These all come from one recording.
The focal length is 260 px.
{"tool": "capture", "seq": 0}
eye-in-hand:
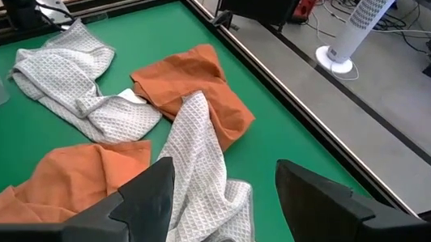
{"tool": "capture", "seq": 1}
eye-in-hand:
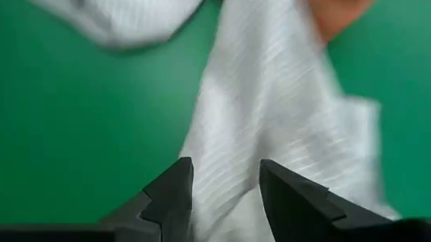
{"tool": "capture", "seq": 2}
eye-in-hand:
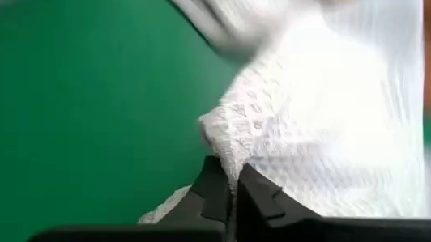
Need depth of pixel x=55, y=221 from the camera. Estimated at 21.5 cm.
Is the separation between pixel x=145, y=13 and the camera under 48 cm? Yep
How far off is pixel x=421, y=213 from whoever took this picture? 20.9 cm or so.
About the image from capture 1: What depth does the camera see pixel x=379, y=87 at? Estimated at 26.7 cm.
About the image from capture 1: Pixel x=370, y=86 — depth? Estimated at 26.8 cm.
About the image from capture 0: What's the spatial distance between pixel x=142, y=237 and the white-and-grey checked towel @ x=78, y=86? That's roughly 46.5 cm.
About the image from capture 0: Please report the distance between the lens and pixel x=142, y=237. Depth: 6.7 cm.
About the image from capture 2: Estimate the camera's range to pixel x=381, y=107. That's 22.4 cm.
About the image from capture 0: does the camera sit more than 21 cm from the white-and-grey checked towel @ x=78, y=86 Yep
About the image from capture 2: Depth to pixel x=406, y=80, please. Close to 22.9 cm.
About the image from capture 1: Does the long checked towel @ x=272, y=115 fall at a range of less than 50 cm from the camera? Yep
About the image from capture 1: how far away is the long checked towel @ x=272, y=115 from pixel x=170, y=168 The distance is about 15.3 cm.
